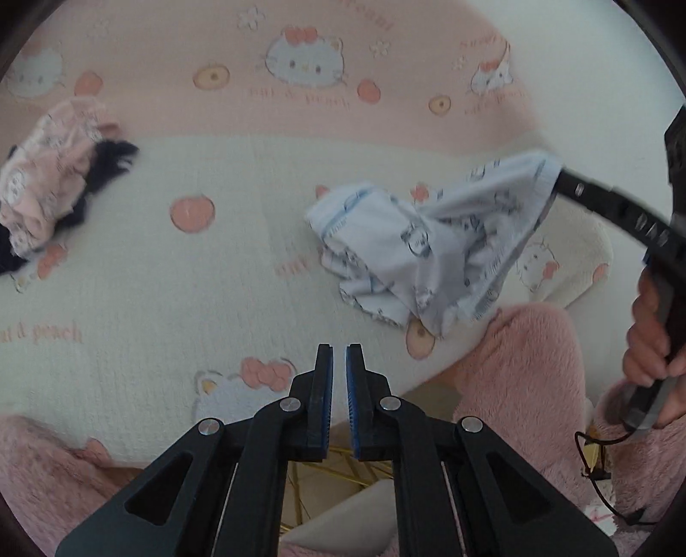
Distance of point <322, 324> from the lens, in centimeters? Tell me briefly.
Point <322, 324> sits 28.7 centimeters from the camera.
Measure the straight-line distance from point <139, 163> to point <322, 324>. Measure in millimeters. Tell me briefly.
As the crow flies, point <139, 163> to point <322, 324> is 328 millimeters.
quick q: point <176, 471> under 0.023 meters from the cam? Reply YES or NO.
NO
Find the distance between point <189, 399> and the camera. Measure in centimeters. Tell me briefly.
Point <189, 399> lies at roughly 20.2 centimeters from the camera.
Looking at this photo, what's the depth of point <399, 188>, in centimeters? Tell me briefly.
The camera is separated from point <399, 188> by 43.0 centimeters.
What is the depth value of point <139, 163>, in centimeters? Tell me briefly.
Point <139, 163> sits 25.3 centimeters from the camera.
